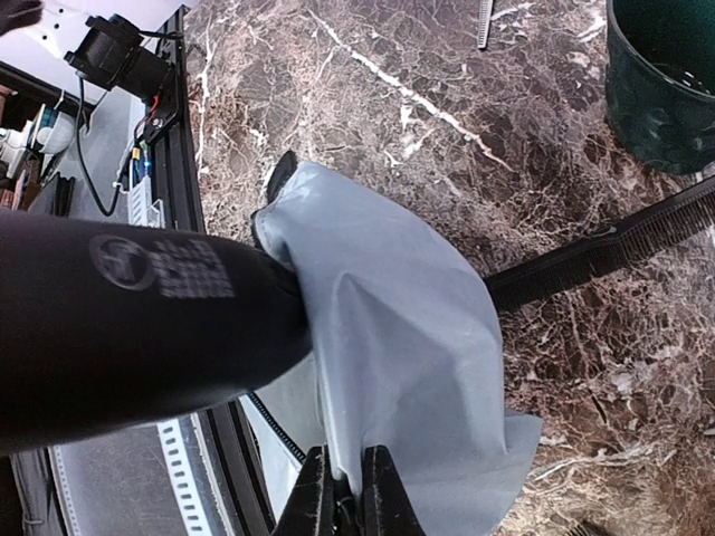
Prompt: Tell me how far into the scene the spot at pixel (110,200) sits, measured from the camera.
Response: About 0.460 meters.

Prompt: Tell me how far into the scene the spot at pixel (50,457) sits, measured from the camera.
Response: About 0.470 meters.

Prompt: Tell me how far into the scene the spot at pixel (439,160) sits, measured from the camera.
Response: About 0.235 meters.

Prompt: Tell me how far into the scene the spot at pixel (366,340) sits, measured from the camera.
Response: About 0.094 meters.

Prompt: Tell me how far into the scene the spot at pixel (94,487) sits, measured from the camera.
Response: About 0.379 meters.

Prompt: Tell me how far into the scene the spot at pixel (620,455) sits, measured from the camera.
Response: About 0.150 meters.

